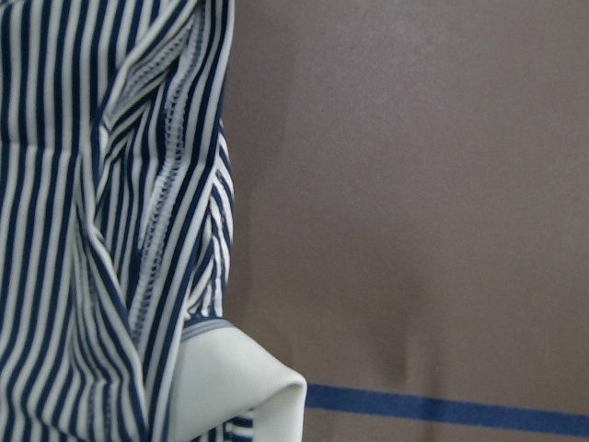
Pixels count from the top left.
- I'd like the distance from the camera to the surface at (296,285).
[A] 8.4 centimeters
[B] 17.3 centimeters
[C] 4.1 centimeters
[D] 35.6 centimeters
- B
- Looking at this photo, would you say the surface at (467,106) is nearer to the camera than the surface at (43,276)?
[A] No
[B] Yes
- A
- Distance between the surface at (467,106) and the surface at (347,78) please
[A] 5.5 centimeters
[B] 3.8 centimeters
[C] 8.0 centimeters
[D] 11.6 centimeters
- A
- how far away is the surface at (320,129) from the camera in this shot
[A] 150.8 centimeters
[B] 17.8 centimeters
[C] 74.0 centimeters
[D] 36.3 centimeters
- B
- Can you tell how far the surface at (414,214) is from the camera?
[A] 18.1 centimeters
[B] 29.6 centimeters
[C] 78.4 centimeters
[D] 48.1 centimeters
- A
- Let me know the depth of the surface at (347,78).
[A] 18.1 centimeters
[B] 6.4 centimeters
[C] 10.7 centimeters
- A
